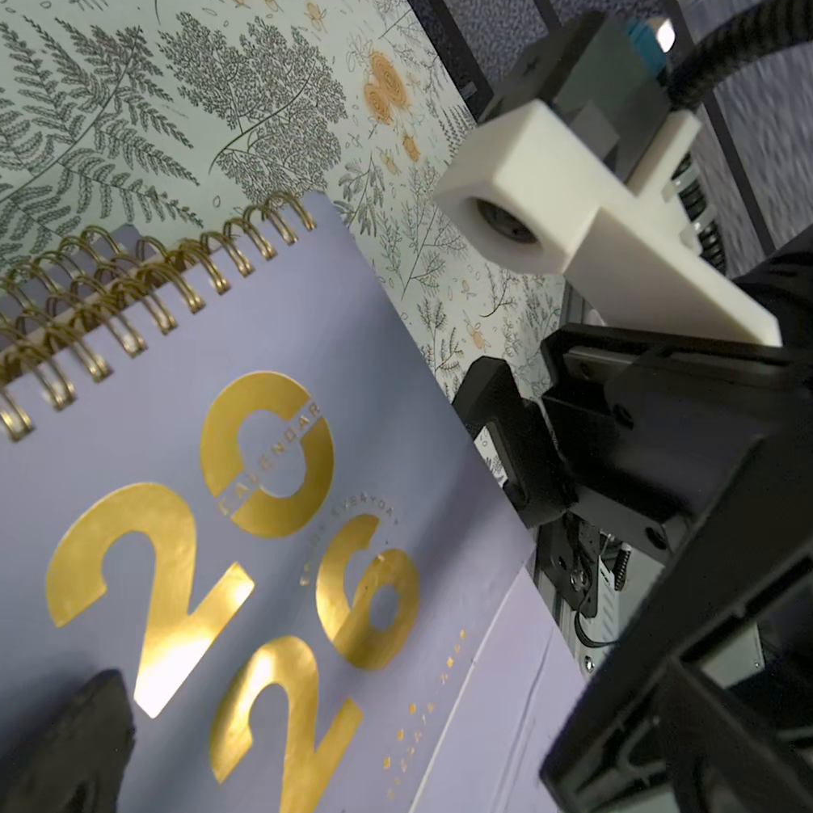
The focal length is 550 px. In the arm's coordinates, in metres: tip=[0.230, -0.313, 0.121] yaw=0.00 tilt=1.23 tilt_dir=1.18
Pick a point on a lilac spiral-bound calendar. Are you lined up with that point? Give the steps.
Lilac spiral-bound calendar: at (10, 589)
Spot straight below the gripper: (264, 705)
Offset right in the picture ~ -0.053 m
Offset up in the picture ~ 0.013 m
Picture right, in the arm's axes = (cos(yaw), sin(yaw)) = (cos(0.00), sin(0.00)) = (1.000, 0.000)
Picture up, in the arm's axes = (-sin(yaw), cos(yaw)) = (0.000, 1.000)
Move = offset right * picture right + offset up * picture up = -0.053 * (1.000, 0.000) + 0.013 * (0.000, 1.000) = (-0.053, 0.013) m
Goal = tip + move = (0.230, -0.313) + (-0.053, 0.013) = (0.177, -0.300) m
Distance to move = sqrt((-0.053)**2 + 0.013**2) = 0.055 m
Lined up (within 0.02 m)? 0.055 >= 0.02, so no
